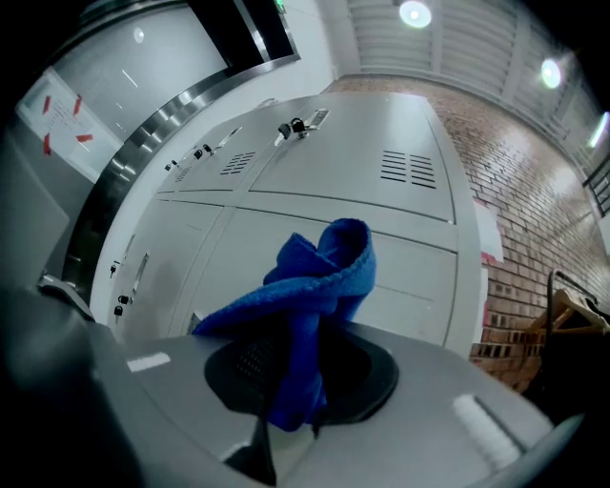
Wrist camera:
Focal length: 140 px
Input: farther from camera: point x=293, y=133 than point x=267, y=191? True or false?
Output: True
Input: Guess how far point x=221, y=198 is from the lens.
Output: Approximately 215 mm
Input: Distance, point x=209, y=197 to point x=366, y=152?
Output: Approximately 271 mm
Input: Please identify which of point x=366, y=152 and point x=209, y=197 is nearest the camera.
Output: Point x=366, y=152
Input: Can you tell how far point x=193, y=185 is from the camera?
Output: Approximately 285 mm
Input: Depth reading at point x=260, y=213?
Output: Approximately 172 mm
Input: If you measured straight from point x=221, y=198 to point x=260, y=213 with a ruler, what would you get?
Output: Approximately 102 mm
